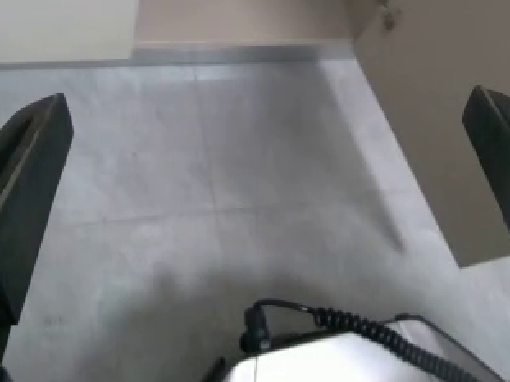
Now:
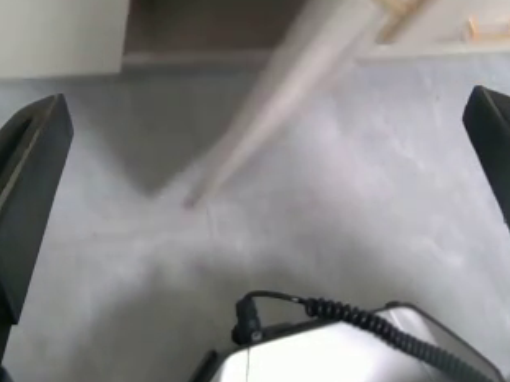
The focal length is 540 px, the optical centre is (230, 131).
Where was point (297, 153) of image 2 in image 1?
[304, 146]
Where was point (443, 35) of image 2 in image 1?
hidden
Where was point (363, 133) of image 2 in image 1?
[370, 129]
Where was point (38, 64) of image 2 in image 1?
[52, 50]
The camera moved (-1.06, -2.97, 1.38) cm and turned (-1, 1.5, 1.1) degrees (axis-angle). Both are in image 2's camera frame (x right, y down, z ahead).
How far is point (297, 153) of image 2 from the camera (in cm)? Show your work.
In image 1: (304, 146)
Lens distortion: small
Without the rotation = (304, 146) rotated by (1, -1.5, -1.1) degrees = (290, 135)
Parallax in y = 135 − 153 = -18 px
Pixels from centre = 135 − 131 = 4 px
Depth = (focal length × move down − pixels from centre × move ahead) / parallax = (540 × (-2.97) − 4 × 1.38) / (-18) = (-1603.8 − 5.52) / (-18) = -1609.32 / (-18) = 89.4 cm
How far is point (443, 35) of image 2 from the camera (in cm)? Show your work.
In image 1: hidden, so can't triangulate
Estimated depth ≈ 90.0 cm
